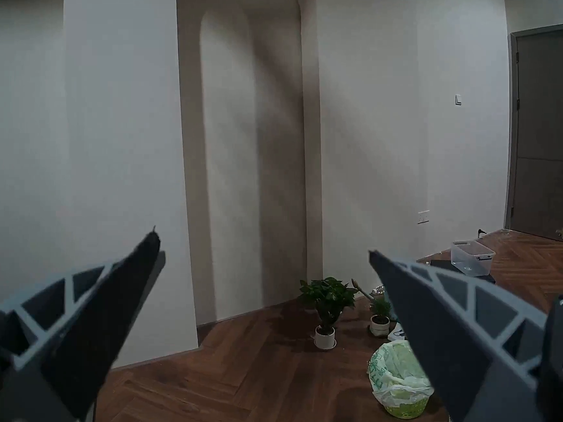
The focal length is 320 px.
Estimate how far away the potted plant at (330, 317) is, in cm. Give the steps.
Actual size ≈ 35.1 cm
Edges: (325, 277), (334, 345)
Size in the image = sqrt((334 - 325)^2 + (345 - 277)^2) = 69 px
Distance from the camera = focal length * actual size / size in the image = 320 * 35.1 / 69 = 162.8 cm
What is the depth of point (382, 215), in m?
2.079
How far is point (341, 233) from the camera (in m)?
1.938
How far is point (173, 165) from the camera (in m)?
1.468
